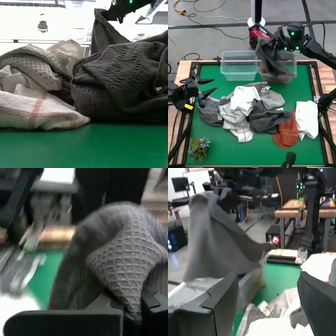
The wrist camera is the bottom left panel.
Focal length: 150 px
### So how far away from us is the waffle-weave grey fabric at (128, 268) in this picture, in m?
Roughly 0.075 meters.

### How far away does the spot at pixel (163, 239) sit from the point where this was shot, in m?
Roughly 0.097 meters.

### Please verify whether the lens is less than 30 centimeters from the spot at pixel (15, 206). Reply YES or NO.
NO.

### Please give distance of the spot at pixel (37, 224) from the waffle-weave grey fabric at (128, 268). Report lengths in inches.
Roughly 31.4 inches.

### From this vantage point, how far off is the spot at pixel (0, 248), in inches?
Roughly 26.6 inches.

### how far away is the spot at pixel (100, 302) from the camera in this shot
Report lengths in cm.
Roughly 6.3 centimeters.

